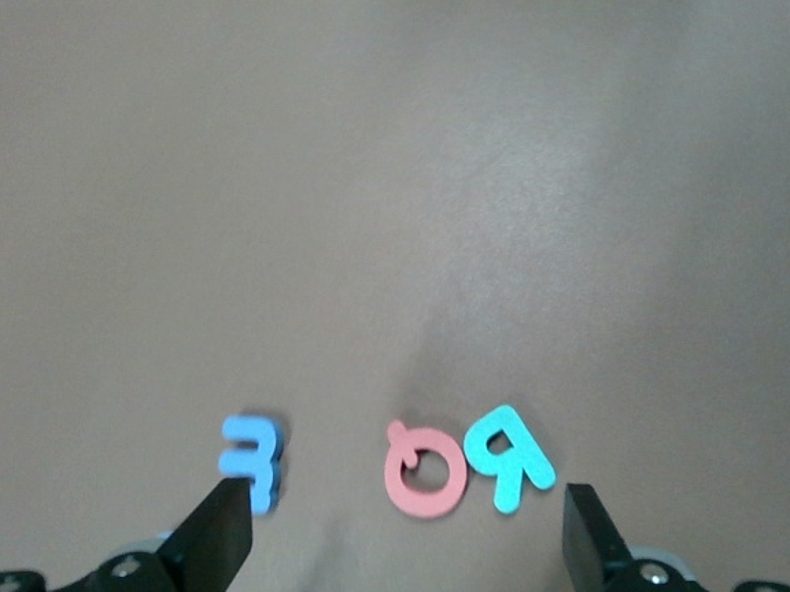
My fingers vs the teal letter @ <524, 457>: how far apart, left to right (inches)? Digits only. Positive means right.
1.6

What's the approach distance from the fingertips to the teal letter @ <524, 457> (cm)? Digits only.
3.3

